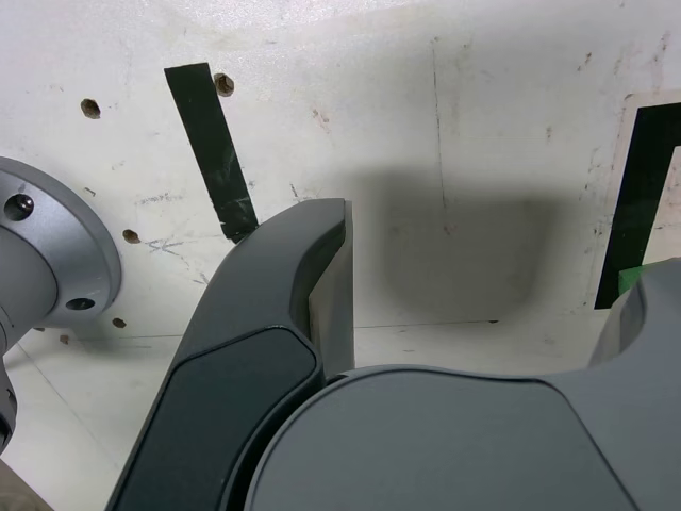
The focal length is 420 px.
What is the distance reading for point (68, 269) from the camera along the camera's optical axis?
0.713ft

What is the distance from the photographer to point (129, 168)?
20.1 centimetres

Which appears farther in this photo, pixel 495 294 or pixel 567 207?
pixel 495 294

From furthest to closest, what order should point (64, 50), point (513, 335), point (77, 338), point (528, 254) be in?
point (77, 338), point (513, 335), point (528, 254), point (64, 50)

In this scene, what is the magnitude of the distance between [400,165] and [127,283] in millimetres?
173

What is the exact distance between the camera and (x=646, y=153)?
170mm

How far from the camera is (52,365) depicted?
29.8 centimetres

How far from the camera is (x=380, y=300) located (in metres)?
0.231

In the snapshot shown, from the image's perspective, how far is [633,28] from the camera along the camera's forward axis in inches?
5.77

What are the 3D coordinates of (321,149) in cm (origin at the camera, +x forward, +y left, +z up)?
(18.5, 0.7, 4.7)

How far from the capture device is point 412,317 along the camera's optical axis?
23.5 cm

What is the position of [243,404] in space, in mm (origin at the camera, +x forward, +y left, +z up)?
(64, 14, -23)

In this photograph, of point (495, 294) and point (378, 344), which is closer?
point (495, 294)

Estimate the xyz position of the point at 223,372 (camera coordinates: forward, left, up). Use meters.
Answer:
(0.069, 0.019, -0.019)

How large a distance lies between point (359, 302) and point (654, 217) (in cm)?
14.6

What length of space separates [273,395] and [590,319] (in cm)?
21.6

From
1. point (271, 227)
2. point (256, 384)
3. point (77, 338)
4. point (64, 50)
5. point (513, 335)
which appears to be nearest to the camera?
point (256, 384)

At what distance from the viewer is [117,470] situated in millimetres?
376

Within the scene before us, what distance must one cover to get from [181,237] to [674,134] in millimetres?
229

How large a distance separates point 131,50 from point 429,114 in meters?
0.126

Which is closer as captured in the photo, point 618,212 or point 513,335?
point 618,212

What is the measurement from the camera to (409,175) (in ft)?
0.615

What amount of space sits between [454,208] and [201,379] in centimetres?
15.4
